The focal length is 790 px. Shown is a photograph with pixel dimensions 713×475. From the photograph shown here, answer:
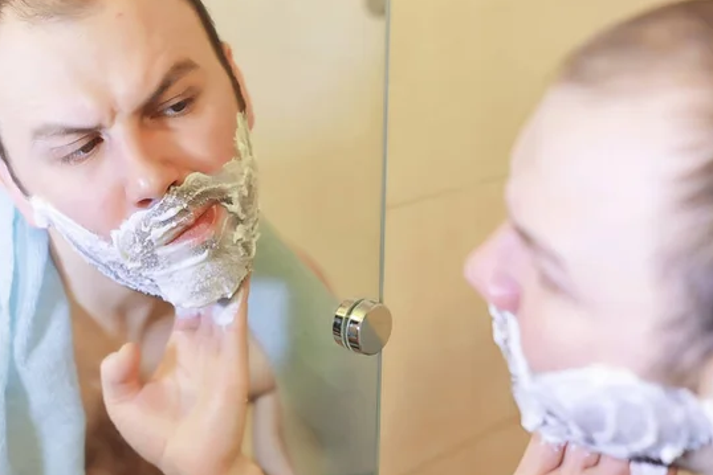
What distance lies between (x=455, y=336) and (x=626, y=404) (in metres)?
0.23

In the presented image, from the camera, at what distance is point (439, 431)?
797 mm

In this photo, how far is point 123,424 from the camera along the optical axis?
628 millimetres

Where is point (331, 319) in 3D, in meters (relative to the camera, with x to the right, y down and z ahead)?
(-0.02, 0.08, 0.74)

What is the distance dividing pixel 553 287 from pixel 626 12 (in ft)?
0.53

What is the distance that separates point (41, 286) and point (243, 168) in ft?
0.58

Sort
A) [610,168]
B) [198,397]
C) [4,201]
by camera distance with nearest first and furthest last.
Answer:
1. [610,168]
2. [4,201]
3. [198,397]

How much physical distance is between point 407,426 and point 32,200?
452mm

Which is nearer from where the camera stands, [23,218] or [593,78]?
[593,78]

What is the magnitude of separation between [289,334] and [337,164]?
0.53 ft

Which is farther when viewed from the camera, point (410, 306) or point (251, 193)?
point (410, 306)

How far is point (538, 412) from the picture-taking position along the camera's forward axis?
1.63 ft

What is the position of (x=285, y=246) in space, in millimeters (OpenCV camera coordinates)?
(-63, 8, 700)

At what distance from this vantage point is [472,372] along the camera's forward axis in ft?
2.14

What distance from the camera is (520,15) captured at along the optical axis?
0.60 meters

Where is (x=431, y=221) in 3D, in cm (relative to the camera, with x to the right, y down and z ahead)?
(7, -2, 75)

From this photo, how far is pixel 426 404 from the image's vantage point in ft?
2.61

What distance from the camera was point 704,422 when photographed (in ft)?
1.38

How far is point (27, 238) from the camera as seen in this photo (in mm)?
568

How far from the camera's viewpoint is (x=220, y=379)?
26.7 inches

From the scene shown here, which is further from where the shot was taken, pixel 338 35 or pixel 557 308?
pixel 338 35

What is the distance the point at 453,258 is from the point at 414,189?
0.51 ft

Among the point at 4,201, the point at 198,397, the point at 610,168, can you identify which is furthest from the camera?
the point at 198,397
